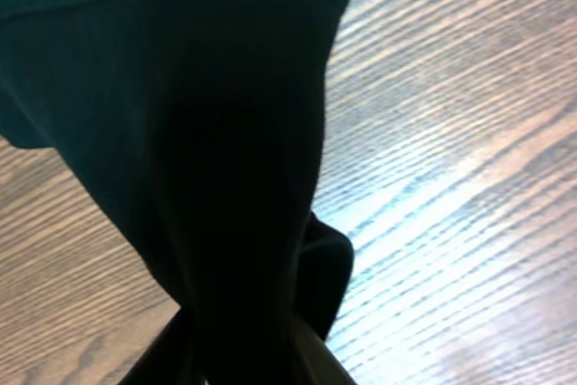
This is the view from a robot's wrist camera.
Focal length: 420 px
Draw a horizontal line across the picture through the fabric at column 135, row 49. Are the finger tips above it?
No.

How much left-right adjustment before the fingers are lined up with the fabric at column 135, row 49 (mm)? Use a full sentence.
The off-center distance of the fabric from the gripper centerline is 43 millimeters left.

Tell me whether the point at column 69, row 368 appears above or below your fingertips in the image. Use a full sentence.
In the image, the point at column 69, row 368 is below the fingertips.

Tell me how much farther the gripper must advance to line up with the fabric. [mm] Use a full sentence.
The forward distance from the fingertips along the gripper's pointing direction to the fabric is 106 millimeters.

